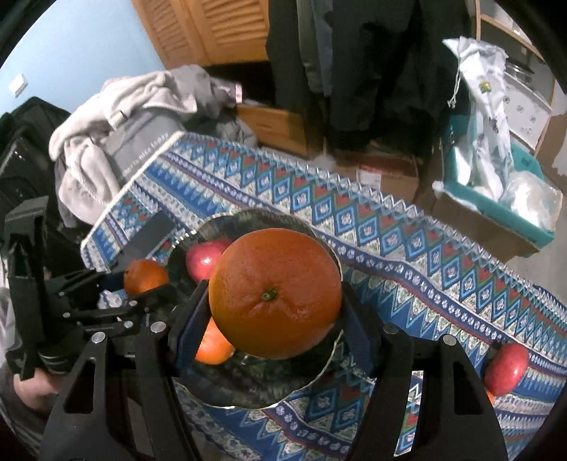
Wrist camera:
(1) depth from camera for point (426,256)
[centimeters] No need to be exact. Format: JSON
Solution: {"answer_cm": 21}
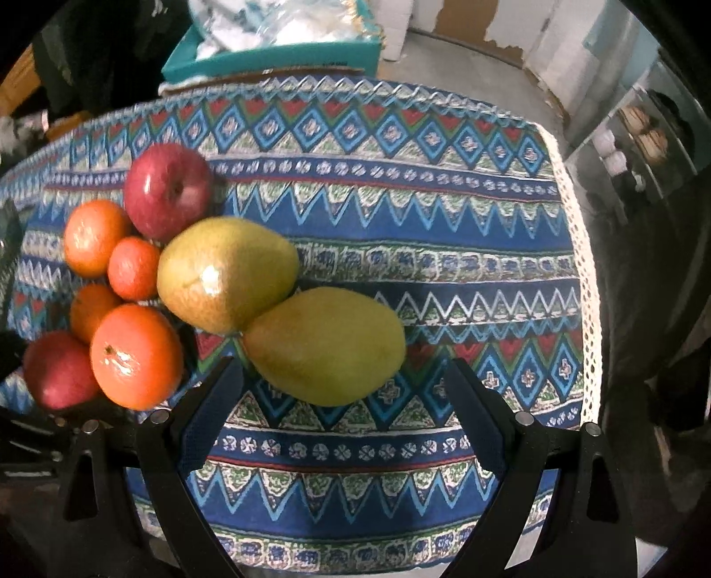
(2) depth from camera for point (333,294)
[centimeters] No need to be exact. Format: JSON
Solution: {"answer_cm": 13}
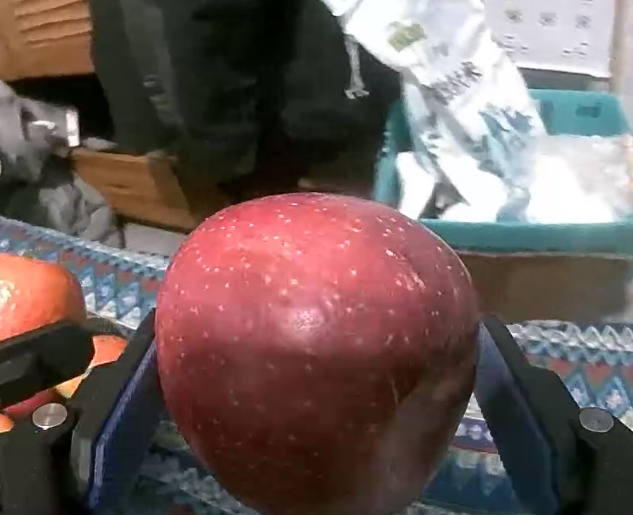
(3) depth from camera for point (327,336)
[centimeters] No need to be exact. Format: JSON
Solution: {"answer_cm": 8}
